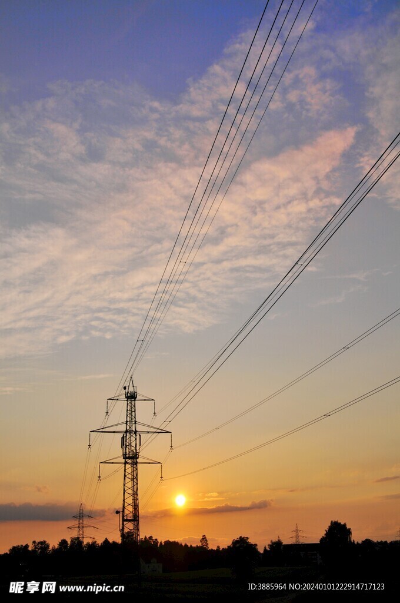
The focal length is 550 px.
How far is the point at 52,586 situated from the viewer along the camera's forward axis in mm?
62969

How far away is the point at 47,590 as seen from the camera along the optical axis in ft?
202

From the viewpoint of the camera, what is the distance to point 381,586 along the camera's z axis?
59188mm

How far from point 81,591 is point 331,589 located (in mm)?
27880

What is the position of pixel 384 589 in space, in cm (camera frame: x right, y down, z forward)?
(1890, 2951, 5634)

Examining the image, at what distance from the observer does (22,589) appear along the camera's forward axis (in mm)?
57219

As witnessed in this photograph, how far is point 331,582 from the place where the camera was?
7100 cm

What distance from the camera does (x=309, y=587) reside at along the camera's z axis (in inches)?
2685

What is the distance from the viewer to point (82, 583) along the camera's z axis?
241ft

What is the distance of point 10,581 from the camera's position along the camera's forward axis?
63938 millimetres

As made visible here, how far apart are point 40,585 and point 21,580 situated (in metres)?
3.84

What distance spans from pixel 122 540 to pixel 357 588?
86.9 ft

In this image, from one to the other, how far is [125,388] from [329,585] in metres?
33.9

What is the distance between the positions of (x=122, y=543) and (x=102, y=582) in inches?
328

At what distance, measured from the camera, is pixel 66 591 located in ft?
205

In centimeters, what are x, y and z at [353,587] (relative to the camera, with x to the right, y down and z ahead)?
(1686, 3149, 6050)

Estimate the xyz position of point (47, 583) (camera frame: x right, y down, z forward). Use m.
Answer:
(-17.82, 33.06, 64.44)
